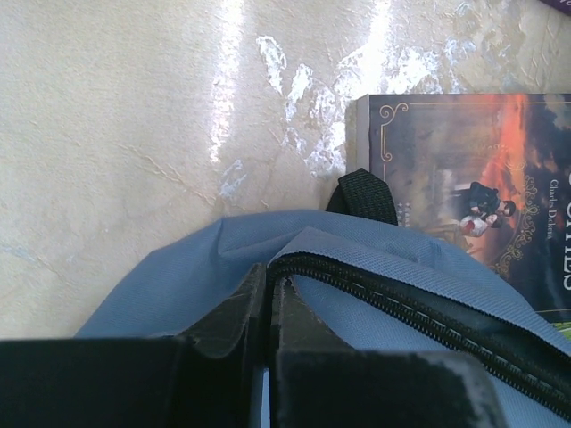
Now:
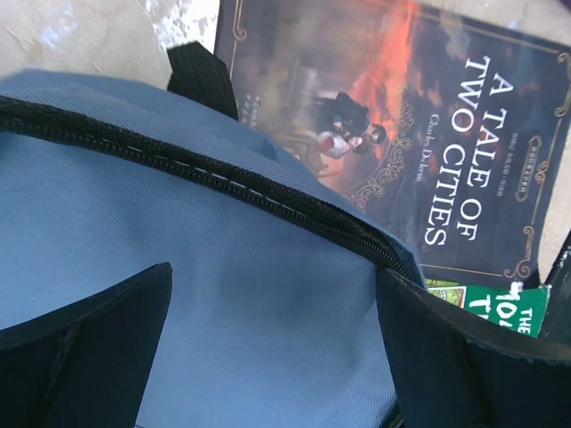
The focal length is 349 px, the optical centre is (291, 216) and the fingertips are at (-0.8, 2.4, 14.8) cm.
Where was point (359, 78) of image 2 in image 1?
[486, 167]
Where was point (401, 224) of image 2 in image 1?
[541, 278]
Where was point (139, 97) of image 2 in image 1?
[336, 227]
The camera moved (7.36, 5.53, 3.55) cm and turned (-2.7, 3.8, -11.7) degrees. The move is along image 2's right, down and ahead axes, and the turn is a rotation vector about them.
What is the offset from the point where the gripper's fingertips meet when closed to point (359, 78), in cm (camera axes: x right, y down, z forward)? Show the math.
Match in image 1: (486, 167)
Lens distortion: small
With the camera's turn undone = (486, 167) rotated by (2.7, -3.8, 11.7) degrees = (465, 189)
Disparity in y = 189 - 78 = 111 px
Pixels from centre = 189 - 216 = -27 px
Depth = (focal length * move down - pixels from centre * move ahead) / disparity = (349 * 5.53 - (-27) * 3.55) / 111 = (1929.97 - (-95.85)) / 111 = 2025.82 / 111 = 18.3 cm
Right of the camera = (x - centre x) * depth / focal length = (359 - 291) * 18.3 / 349 = 3.6 cm
Down from the camera = (y - centre y) * depth / focal length = (78 - 216) * 18.3 / 349 = -7.2 cm
Offset = (right, down, depth) - fingertips = (3.6, -7.2, 18.3) - (-0.8, 2.4, 14.8) = (4.4, -9.6, 3.5) cm
If I closed now, would that point be between the fingertips? no
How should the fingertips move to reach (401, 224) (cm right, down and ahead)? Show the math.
Match in image 1: (541, 278)
Lens distortion: small
With the camera's turn undone = (541, 278) rotated by (2.7, -3.8, 11.7) degrees = (490, 303)
Disparity in x = 490 - 401 = 89 px
Pixels from centre = 490 - 291 = 199 px
Depth = (focal length * move right - pixels from centre * move ahead) / disparity = (349 * 7.36 - 199 * 3.55) / 89 = (2568.64 - 706.45) / 89 = 1862.19 / 89 = 20.9 cm
Right of the camera = (x - centre x) * depth / focal length = (401 - 291) * 20.9 / 349 = 6.6 cm
Down from the camera = (y - centre y) * depth / focal length = (224 - 216) * 20.9 / 349 = 0.5 cm
Offset = (right, down, depth) - fingertips = (6.6, 0.5, 20.9) - (-0.8, 2.4, 14.8) = (7.4, -1.9, 6.1) cm
If I closed now, would that point be between the fingertips? no
